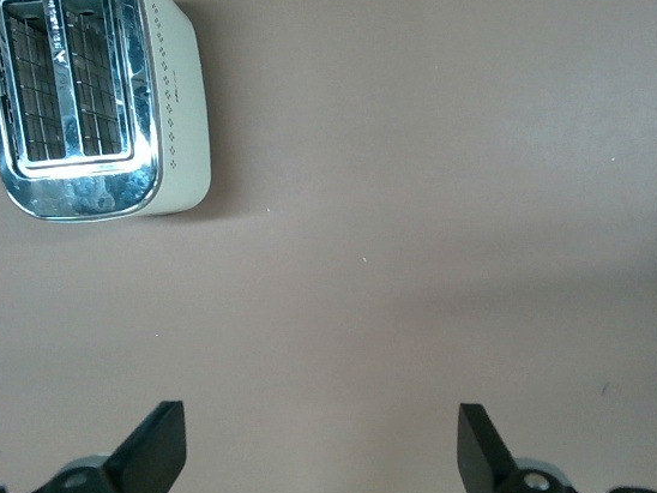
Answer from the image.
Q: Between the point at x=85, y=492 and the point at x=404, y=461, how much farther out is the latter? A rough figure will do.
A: 52 cm
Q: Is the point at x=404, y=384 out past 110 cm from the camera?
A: no
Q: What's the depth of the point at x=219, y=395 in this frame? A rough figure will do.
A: 63 cm
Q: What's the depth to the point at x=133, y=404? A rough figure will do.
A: 64 cm
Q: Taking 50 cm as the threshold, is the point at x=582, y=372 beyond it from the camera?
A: yes
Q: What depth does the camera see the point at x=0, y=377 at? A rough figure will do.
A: 65 cm
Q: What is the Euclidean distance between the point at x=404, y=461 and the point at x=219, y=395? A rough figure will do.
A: 27 cm
